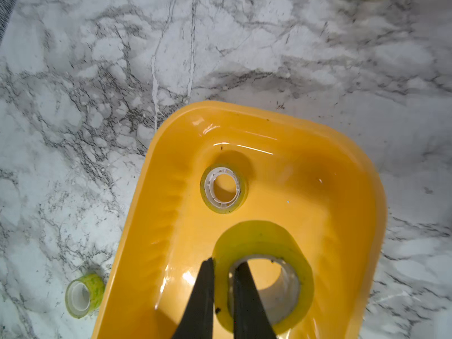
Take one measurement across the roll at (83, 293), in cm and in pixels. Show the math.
Real size ≈ 3.8 cm
Edges: (77, 279), (92, 310)
Size in the image = sqrt((92 - 77)^2 + (310 - 279)^2) = 34 px
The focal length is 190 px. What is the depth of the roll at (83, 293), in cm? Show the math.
Distance from the camera = focal length * real size / size in the image = 190 * 3.8 / 34 = 21.2 cm
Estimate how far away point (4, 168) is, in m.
0.308
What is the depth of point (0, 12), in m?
0.375
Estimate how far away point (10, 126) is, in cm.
31.6
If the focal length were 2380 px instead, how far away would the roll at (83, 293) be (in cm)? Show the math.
Distance from the camera = focal length * real size / size in the image = 2380 * 3.8 / 34 = 266.0 cm
